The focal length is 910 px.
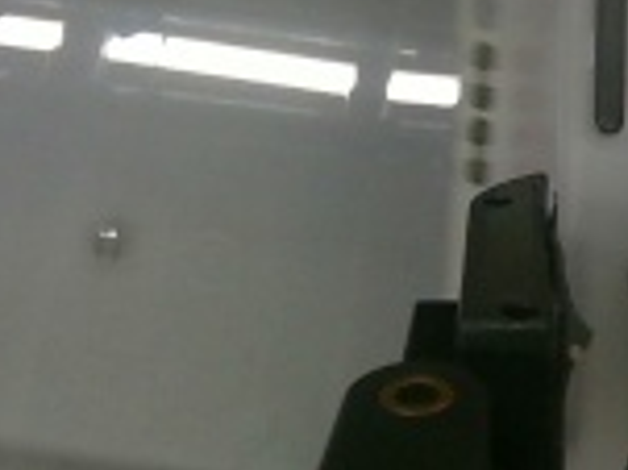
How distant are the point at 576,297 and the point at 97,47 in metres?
0.148

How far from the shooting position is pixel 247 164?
19.6 centimetres

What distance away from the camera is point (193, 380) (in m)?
0.191

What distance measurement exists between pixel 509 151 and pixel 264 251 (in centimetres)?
5.5

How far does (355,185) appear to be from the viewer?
0.624 ft

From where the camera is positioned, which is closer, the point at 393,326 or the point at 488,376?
the point at 488,376

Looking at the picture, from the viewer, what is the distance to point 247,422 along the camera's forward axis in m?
0.188

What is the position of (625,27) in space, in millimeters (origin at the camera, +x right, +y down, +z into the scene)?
(29, -20, 81)

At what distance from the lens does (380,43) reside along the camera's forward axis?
0.636ft

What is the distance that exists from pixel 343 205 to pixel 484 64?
4.1 centimetres

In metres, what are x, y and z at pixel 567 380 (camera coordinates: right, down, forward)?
(0.024, 0.014, 0.083)

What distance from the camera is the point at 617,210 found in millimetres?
82

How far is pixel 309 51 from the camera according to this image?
0.645 ft

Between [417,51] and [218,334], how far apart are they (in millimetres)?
72

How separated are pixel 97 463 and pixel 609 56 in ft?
0.476

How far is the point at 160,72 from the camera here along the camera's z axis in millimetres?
203

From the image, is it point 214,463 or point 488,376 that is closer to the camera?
point 488,376

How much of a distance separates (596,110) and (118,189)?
0.448 feet

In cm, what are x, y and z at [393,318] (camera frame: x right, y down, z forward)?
(1.7, 1.7, 18.4)

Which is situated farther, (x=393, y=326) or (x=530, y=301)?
(x=393, y=326)

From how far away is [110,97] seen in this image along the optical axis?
0.671ft
